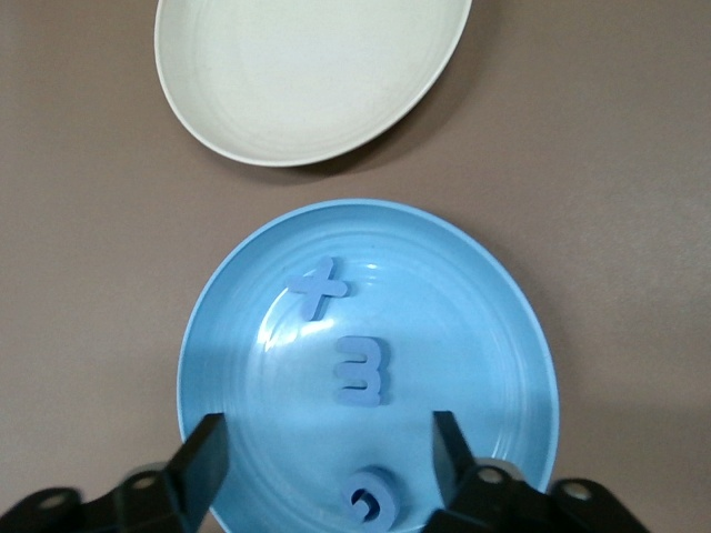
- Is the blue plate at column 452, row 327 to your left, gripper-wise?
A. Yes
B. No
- B. No
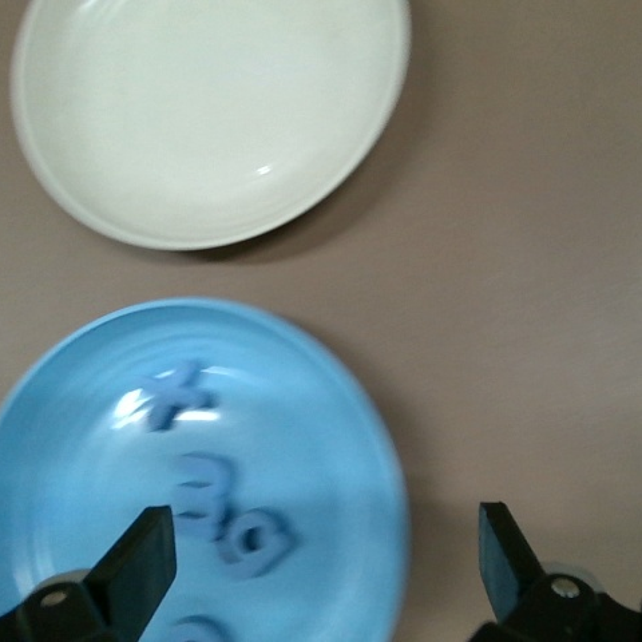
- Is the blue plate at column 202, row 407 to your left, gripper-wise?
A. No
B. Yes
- B. Yes
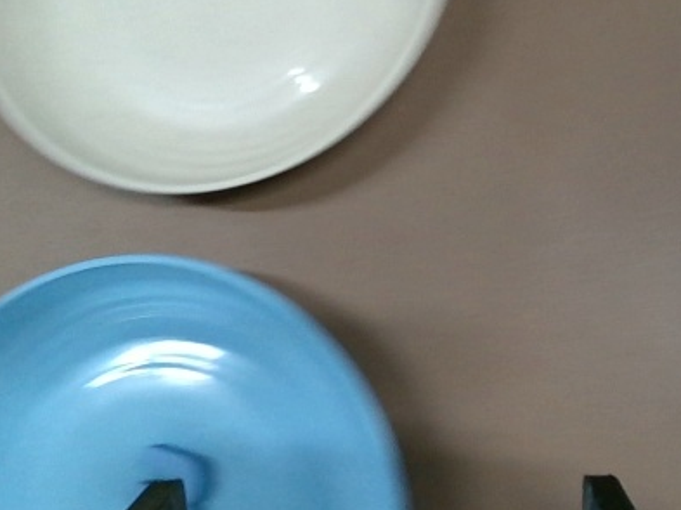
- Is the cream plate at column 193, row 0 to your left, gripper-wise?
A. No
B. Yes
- B. Yes
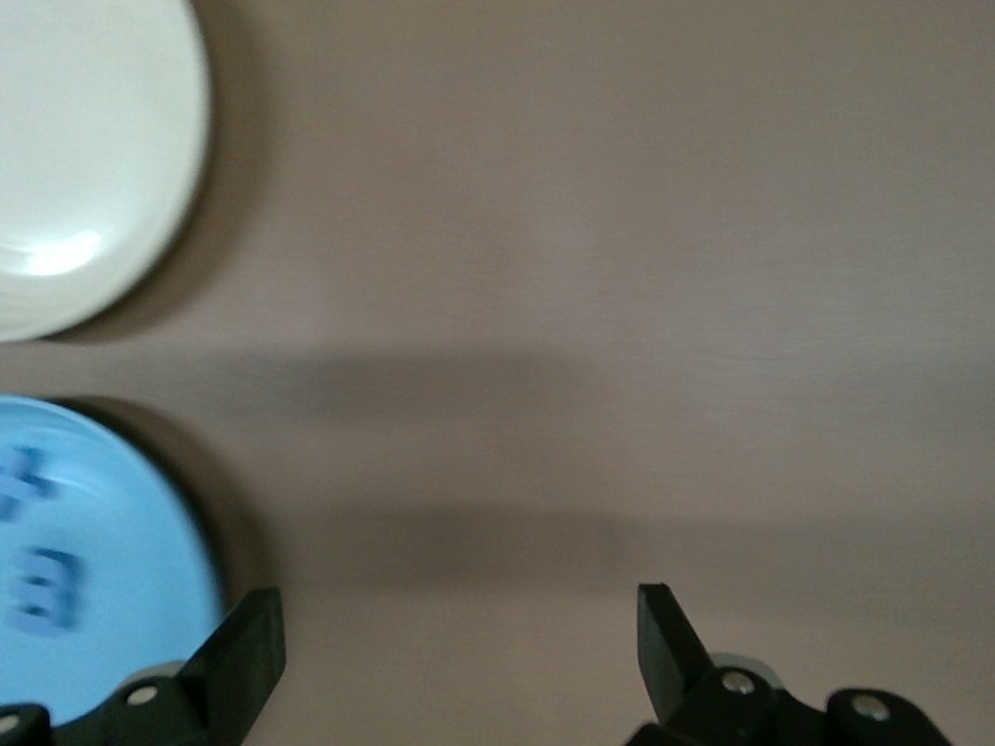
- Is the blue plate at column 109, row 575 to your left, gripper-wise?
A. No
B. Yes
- B. Yes
